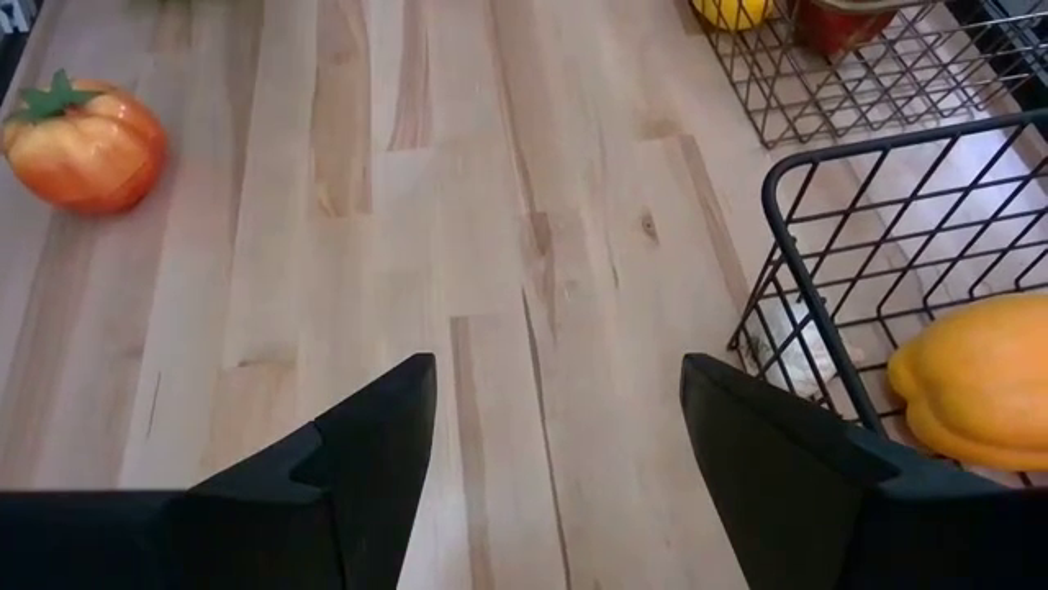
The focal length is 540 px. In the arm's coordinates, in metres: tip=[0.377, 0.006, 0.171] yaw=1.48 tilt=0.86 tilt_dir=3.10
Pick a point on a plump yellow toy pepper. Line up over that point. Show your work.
Plump yellow toy pepper: at (970, 369)
Going straight down, the gripper lands at: (565, 501)
Error right in the picture: about 0.174 m
Error up in the picture: about 0.045 m
Picture right, in the arm's axes = (cos(yaw), sin(yaw)) = (cos(1.48), sin(1.48)) = (0.091, 0.996)
Picture up, in the arm's axes = (-sin(yaw), cos(yaw)) = (-0.996, 0.091)
Move = error right * picture right + error up * picture up = 0.174 * (0.091, 0.996) + 0.045 * (-0.996, 0.091) = (-0.029, 0.177) m
New position = tip + move = (0.377, 0.006) + (-0.029, 0.177) = (0.348, 0.183) m
Length of the move = sqrt((-0.029)^2 + 0.177^2) = 0.179 m
Lined up already (within 0.02 m)? 0.179 >= 0.02, so no
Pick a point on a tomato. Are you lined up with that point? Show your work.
Tomato: at (85, 138)
Going straight down, the gripper lands at: (565, 501)
Error right in the picture: about -0.270 m
Error up in the picture: about 0.186 m
Picture right, in the arm's axes = (cos(yaw), sin(yaw)) = (cos(1.48), sin(1.48)) = (0.091, 0.996)
Picture up, in the arm's axes = (-sin(yaw), cos(yaw)) = (-0.996, 0.091)
Move = error right * picture right + error up * picture up = -0.270 * (0.091, 0.996) + 0.186 * (-0.996, 0.091) = (-0.210, -0.252) m
New position = tip + move = (0.377, 0.006) + (-0.210, -0.252) = (0.167, -0.246) m
Length of the move = sqrt((-0.210)^2 + (-0.252)^2) = 0.328 m
Lined up (within 0.02 m)? 0.328 >= 0.02, so no
